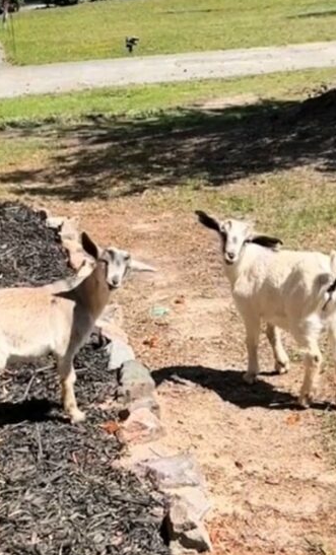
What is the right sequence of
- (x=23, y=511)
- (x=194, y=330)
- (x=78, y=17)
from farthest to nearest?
(x=78, y=17) > (x=194, y=330) > (x=23, y=511)

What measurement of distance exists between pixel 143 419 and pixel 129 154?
695 centimetres

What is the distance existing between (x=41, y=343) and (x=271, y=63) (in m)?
14.4

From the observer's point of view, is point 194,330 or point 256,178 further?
point 256,178

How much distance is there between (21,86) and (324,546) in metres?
14.3

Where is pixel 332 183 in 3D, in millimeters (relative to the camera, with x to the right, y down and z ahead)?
(1469, -844, 9294)

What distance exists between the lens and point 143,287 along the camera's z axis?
7448 mm

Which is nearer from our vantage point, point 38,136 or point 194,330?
point 194,330

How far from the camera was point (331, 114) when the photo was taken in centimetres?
1113

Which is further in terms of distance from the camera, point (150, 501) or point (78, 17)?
point (78, 17)

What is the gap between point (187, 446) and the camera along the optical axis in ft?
16.5

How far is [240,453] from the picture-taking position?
5.00m

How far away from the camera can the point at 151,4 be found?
30954 mm

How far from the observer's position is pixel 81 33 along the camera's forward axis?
25.5 meters

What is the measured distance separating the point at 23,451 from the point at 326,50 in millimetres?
15926

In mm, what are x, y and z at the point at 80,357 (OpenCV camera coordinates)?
(-470, 431, 5520)

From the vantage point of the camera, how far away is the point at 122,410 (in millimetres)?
4841

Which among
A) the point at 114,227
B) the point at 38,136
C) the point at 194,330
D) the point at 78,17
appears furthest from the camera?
the point at 78,17

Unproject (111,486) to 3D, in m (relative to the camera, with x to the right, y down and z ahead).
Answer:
(-0.23, 0.84, 4.13)

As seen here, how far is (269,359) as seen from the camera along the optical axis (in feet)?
20.1

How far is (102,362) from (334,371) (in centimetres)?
127

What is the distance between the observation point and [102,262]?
4649 millimetres

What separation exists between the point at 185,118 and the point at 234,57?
6488 mm
